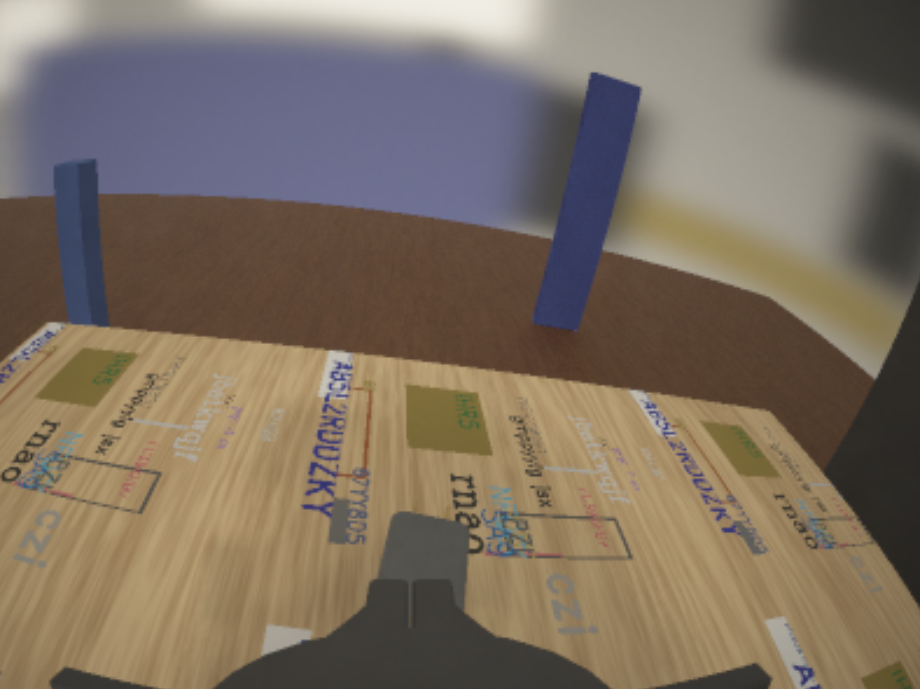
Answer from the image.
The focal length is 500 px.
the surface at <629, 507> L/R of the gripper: right
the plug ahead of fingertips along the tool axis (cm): 4.9
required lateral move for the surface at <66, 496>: left
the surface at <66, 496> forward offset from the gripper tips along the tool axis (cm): 8.1
